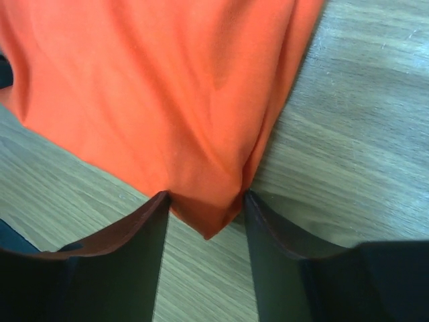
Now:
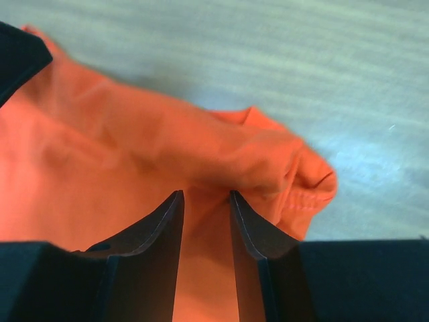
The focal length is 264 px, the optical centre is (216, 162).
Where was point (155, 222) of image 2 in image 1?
on the gripper
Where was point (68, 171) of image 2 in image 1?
out of view
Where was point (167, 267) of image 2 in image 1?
on the gripper
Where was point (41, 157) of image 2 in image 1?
out of view
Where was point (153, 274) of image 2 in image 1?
on the gripper
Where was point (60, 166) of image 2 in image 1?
out of view
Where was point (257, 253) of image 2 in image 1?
on the gripper
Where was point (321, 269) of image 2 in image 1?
on the gripper
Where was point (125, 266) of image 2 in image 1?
on the gripper
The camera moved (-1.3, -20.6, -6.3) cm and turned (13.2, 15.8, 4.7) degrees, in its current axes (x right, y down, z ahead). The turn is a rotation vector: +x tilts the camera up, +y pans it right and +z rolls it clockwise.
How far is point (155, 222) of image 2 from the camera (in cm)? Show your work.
Same point in image 1: it moves with the camera, so can't triangulate
Estimated depth ~ 9.8 cm
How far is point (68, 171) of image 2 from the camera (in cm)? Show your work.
Same point in image 1: out of view, so can't triangulate
Estimated depth ~ 19.6 cm
